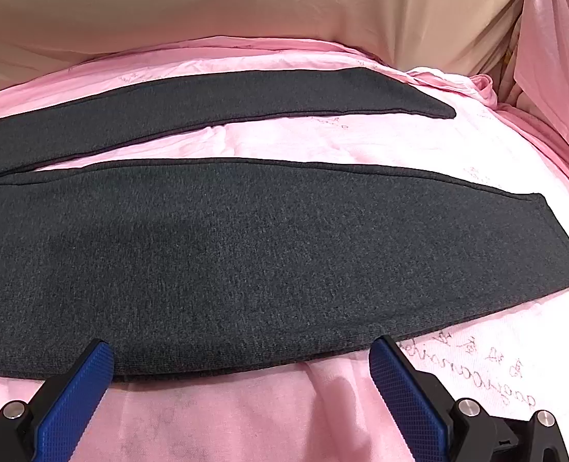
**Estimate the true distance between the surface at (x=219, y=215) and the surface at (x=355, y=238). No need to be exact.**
9 cm

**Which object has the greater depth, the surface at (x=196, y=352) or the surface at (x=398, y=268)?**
The surface at (x=398, y=268)

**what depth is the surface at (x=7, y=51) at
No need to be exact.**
34 cm

